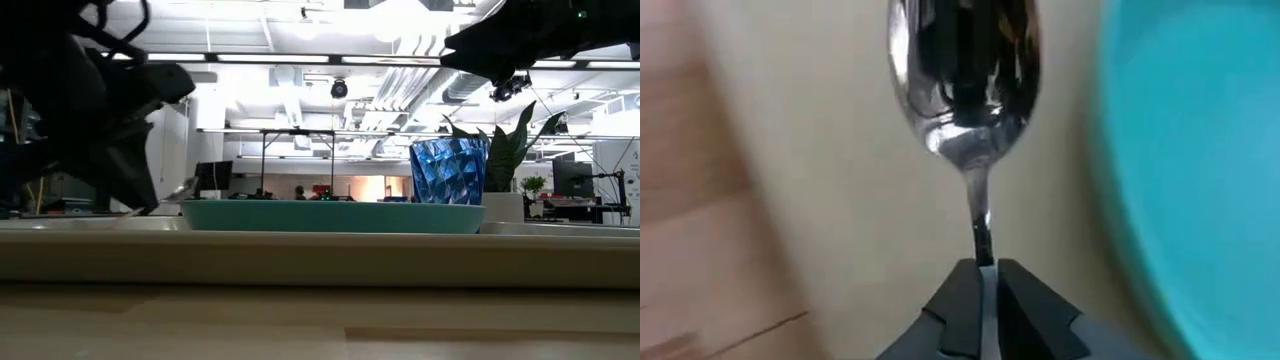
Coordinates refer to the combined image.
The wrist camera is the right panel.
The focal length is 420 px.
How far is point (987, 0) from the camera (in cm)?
10.0
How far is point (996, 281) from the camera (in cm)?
9.3
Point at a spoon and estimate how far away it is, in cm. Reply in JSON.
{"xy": [964, 51], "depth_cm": 10.3}
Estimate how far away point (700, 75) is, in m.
0.123
